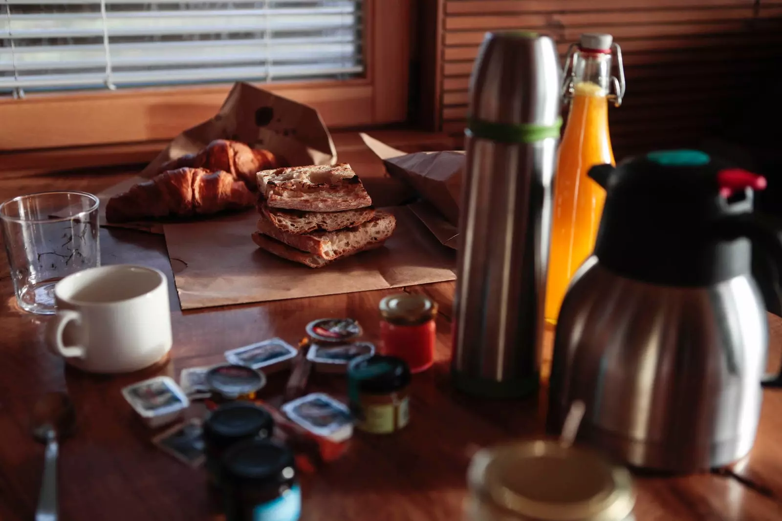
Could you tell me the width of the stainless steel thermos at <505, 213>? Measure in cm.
The stainless steel thermos at <505, 213>: about 6.6 centimetres.
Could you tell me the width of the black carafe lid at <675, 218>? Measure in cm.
The black carafe lid at <675, 218>: about 10.3 centimetres.
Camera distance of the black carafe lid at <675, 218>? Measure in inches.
The depth is 33.2 inches.
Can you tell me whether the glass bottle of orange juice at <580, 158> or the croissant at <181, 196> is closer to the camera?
The glass bottle of orange juice.
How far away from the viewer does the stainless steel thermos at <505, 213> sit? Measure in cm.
Approximately 90.5 centimetres.
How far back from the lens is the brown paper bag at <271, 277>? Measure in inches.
Roughly 45.9 inches.
